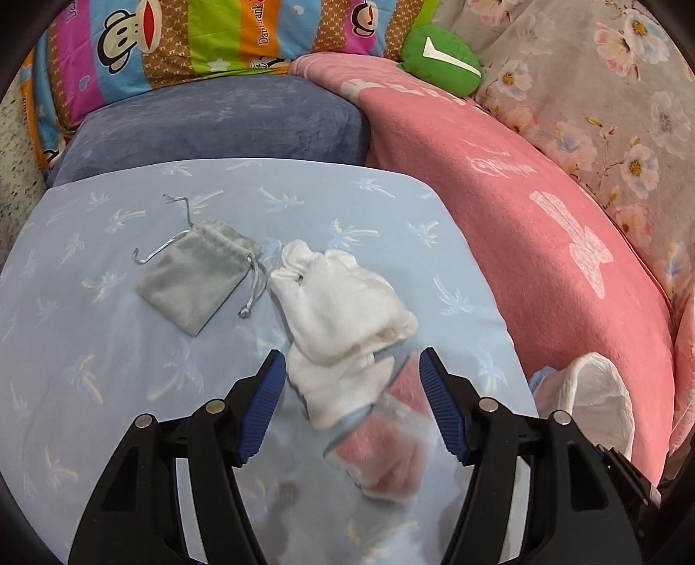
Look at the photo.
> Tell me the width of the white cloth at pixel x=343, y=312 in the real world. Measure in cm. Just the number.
7.1
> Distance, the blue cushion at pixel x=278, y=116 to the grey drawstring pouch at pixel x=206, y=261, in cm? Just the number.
40.5
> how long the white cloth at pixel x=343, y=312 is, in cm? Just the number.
12.6
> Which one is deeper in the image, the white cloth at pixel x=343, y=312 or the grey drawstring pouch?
grey drawstring pouch
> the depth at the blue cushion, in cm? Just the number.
44.5
